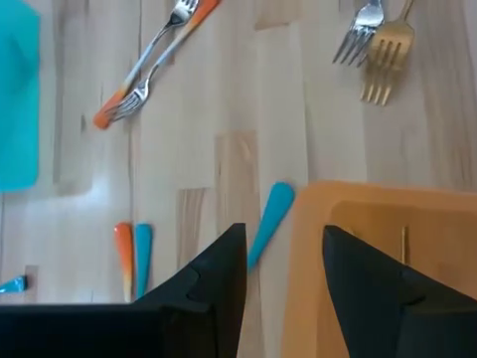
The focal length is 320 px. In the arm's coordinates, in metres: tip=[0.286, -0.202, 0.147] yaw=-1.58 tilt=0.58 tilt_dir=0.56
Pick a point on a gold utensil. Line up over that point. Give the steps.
Gold utensil: at (391, 44)
Going straight down, the gripper lands at: (335, 230)
Error right in the image: about 0.047 m
Error up in the image: about 0.134 m
Image right, in the arm's axes = (cos(yaw), sin(yaw)) = (cos(-1.58), sin(-1.58)) = (-0.009, -1.000)
Image up, in the arm's axes = (-sin(yaw), cos(yaw)) = (1.000, -0.009)
Move = error right * image right + error up * image up = 0.047 * (-0.009, -1.000) + 0.134 * (1.000, -0.009) = (0.134, -0.048) m
Goal = tip + move = (0.286, -0.202) + (0.134, -0.048) = (0.420, -0.250) m
Distance to move = sqrt(0.134^2 + (-0.048)^2) = 0.142 m
Lined up to begin with (within 0.02 m)? 0.142 >= 0.02, so no
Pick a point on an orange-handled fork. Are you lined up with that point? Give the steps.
Orange-handled fork: at (186, 14)
Going straight down, the gripper lands at: (335, 230)
Error right in the image: about -0.140 m
Error up in the image: about 0.217 m
Image right, in the arm's axes = (cos(yaw), sin(yaw)) = (cos(-1.58), sin(-1.58)) = (-0.009, -1.000)
Image up, in the arm's axes = (-sin(yaw), cos(yaw)) = (1.000, -0.009)
Move = error right * image right + error up * image up = -0.140 * (-0.009, -1.000) + 0.217 * (1.000, -0.009) = (0.218, 0.138) m
Goal = tip + move = (0.286, -0.202) + (0.218, 0.138) = (0.504, -0.064) m
Distance to move = sqrt(0.218^2 + 0.138^2) = 0.258 m
Lined up (within 0.02 m)? 0.258 >= 0.02, so no
